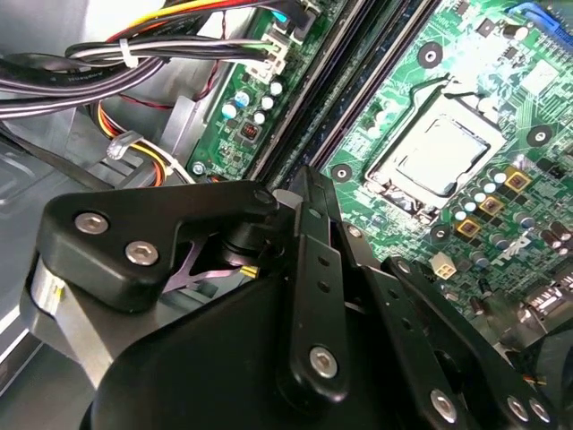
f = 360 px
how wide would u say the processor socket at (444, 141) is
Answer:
The processor socket at (444, 141): about 7.1 cm.
